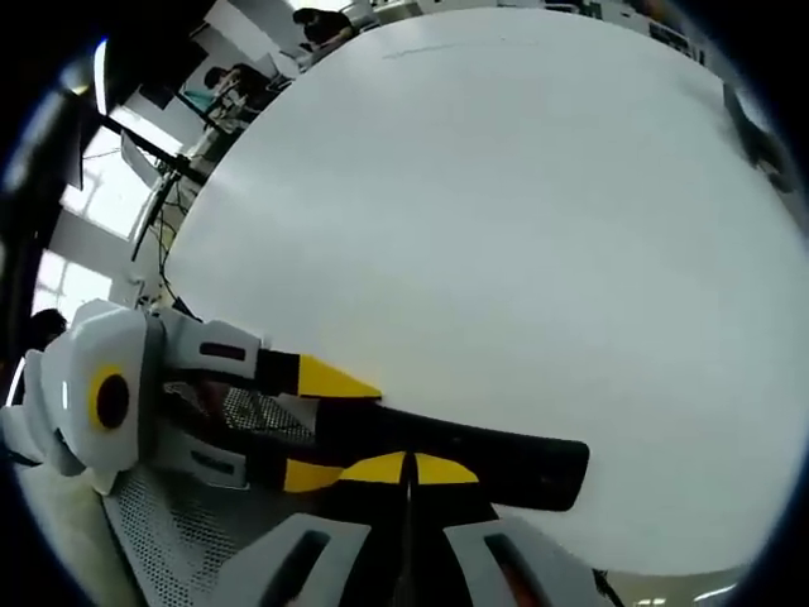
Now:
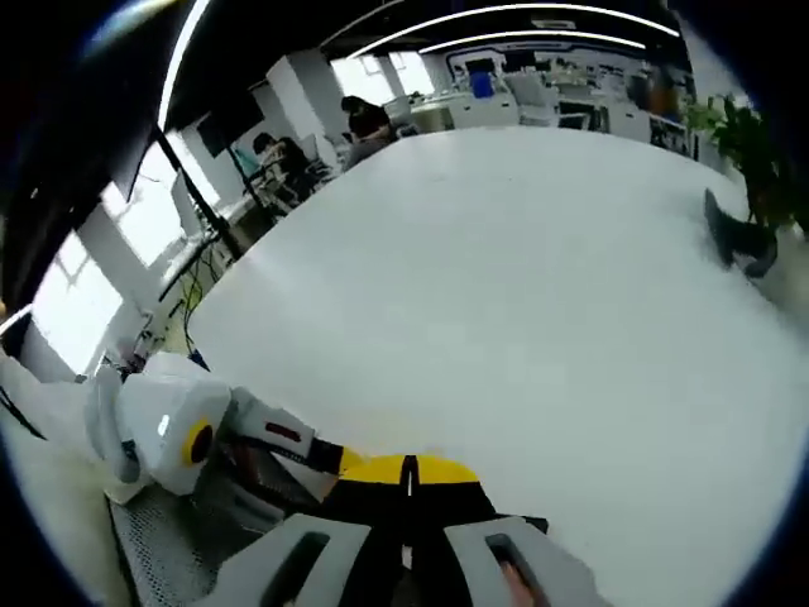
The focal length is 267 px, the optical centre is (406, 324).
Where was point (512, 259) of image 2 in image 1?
[508, 112]
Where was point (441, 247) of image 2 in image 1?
[419, 109]
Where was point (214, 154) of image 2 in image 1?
[163, 106]
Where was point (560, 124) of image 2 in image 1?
[546, 8]
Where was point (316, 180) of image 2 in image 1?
[278, 92]
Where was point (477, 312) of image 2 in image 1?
[472, 166]
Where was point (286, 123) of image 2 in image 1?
[235, 51]
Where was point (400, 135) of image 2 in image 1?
[363, 31]
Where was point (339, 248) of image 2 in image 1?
[303, 137]
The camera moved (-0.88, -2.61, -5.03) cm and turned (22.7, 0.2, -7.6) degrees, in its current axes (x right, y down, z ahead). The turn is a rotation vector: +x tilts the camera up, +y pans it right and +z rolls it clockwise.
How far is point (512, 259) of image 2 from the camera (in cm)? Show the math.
Same point in image 1: (508, 112)
Lens distortion: too large to triangulate
Depth by eye ≈ 29.2 cm
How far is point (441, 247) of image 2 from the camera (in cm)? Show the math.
Same point in image 1: (419, 109)
Lens distortion: too large to triangulate
Depth by eye ≈ 35.1 cm
